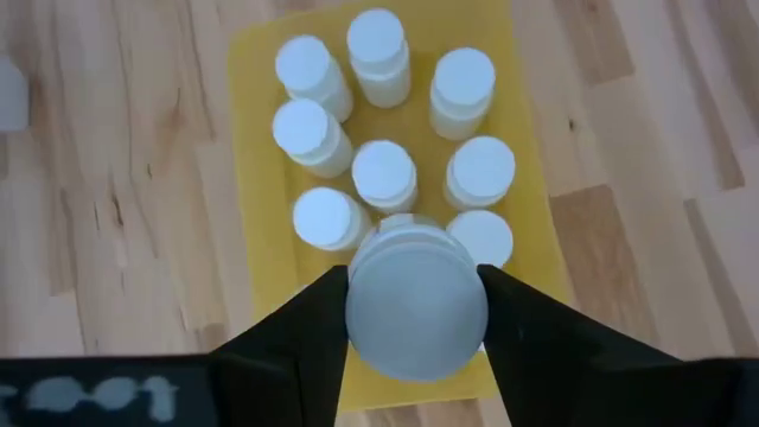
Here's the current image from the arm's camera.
[request] Please report the left/right offset of the white bottle at (415, 311) from the gripper.
[reply] 0.2 cm left.
